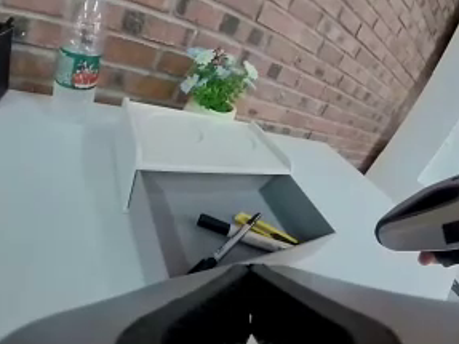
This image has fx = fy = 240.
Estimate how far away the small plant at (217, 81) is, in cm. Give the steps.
True size ≈ 10.9 cm
Endpoints: (190, 69), (243, 94)
Size in the image = sqrt((243 - 190)^2 + (94 - 69)^2) = 59 px
Depth = focal length * true size / size in the image = 240 * 10.9 / 59 = 44.3 cm
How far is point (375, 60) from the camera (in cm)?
83.6
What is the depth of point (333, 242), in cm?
38.3
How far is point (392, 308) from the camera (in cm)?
6.1
